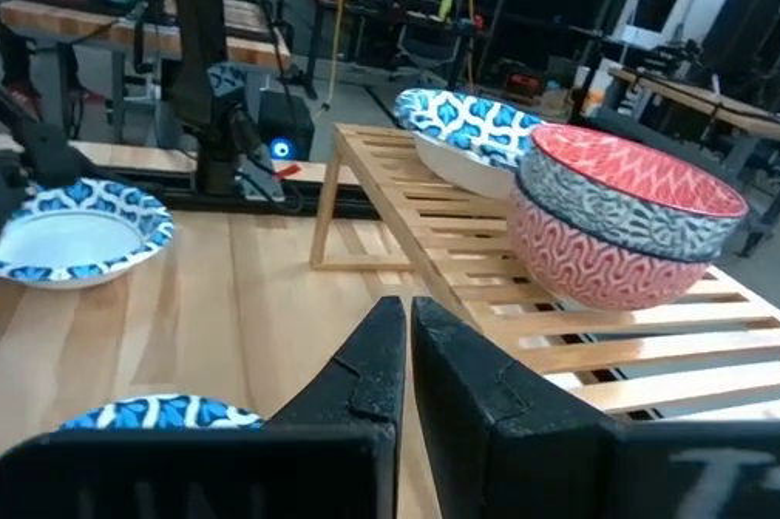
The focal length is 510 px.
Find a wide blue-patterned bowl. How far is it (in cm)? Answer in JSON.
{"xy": [94, 226], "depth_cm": 53.4}
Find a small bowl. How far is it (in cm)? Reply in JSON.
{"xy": [612, 278], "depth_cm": 25.9}
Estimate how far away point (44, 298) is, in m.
0.44
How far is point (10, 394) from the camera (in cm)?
35.6
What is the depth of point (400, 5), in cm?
391.2
